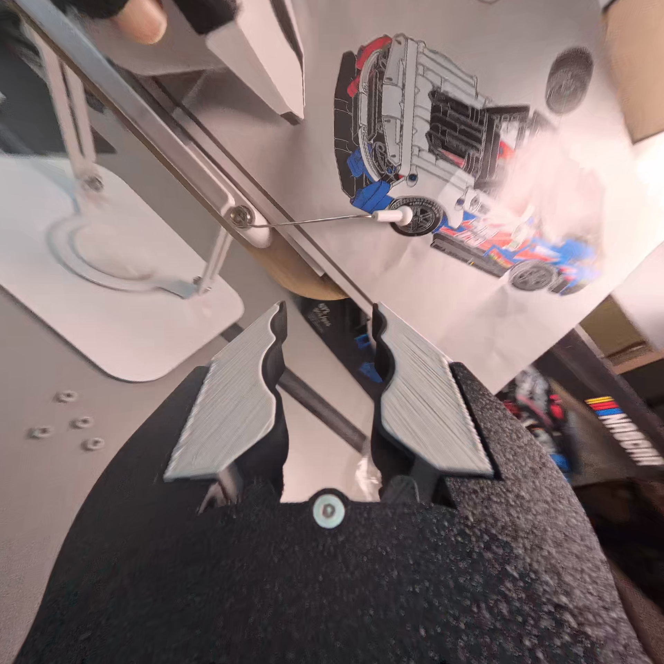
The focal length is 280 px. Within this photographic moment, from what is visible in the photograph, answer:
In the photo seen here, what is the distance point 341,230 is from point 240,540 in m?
0.144

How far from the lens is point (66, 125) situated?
0.214 metres

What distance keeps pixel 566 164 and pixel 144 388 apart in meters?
0.330

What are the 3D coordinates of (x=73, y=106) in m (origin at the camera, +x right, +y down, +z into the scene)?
(-0.192, -0.168, 0.207)

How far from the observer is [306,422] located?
31.5cm

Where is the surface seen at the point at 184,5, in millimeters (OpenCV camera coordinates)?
(-38, -85, 73)

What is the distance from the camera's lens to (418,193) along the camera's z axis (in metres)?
0.156

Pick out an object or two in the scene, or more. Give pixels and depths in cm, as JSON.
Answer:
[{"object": "dark set box", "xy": [628, 449], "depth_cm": 29.9}, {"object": "grey table", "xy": [54, 503], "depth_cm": 15.9}, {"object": "white book stand", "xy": [186, 158], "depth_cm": 13.4}]

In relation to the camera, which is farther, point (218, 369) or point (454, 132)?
point (454, 132)

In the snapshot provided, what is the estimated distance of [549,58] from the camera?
0.467 feet

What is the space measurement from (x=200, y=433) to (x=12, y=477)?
0.174 metres

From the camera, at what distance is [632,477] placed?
308 millimetres

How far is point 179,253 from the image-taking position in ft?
1.037

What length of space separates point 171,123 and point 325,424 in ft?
0.978

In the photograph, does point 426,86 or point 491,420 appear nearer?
point 491,420

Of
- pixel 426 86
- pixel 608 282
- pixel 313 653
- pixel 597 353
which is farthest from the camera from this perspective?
pixel 597 353

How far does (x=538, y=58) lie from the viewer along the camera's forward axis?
0.141 meters

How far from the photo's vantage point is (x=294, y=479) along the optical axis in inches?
10.51
